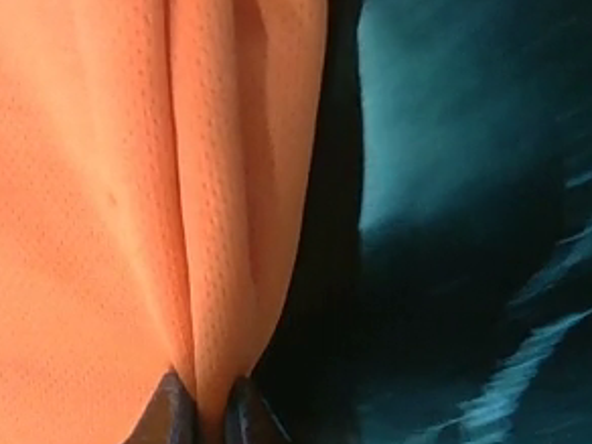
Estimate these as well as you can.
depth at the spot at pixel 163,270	13cm
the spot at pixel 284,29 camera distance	12cm
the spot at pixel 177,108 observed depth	12cm
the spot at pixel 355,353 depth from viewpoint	14cm
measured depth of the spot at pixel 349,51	12cm
